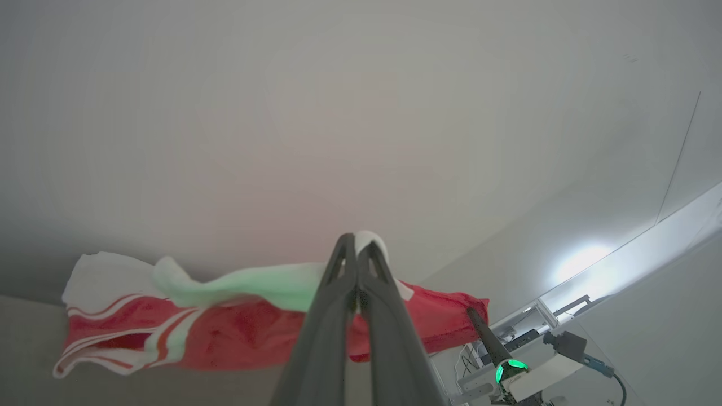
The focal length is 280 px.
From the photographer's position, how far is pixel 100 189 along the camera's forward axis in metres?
0.306

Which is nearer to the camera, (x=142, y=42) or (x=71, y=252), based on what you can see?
(x=142, y=42)

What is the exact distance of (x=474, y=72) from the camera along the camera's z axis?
341mm

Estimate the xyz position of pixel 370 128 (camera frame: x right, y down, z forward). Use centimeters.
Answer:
(1.2, -11.2, 35.8)

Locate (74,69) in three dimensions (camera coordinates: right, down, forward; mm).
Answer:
(-255, -130, 229)

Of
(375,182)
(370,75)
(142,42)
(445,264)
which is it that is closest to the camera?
(142,42)

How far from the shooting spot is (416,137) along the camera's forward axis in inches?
15.35

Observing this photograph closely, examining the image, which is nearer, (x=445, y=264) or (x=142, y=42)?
(x=142, y=42)

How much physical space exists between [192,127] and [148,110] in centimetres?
4.1

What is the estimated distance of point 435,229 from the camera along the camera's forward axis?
0.551m

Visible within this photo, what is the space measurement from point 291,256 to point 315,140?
222 millimetres

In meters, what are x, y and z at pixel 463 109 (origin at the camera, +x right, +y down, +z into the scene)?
(0.142, -0.146, 0.378)

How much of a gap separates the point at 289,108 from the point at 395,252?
0.356 meters

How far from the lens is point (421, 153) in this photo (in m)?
0.410

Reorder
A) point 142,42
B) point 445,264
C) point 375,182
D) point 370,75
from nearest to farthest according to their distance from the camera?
point 142,42 < point 370,75 < point 375,182 < point 445,264

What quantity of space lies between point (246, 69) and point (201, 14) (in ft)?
0.180

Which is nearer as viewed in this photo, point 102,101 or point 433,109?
point 102,101

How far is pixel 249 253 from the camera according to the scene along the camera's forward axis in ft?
1.455

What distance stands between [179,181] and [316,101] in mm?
191

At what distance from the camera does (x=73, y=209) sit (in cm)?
31.0

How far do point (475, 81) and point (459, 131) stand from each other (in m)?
0.072

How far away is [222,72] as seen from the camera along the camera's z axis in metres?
0.268

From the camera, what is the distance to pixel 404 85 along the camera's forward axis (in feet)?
1.089
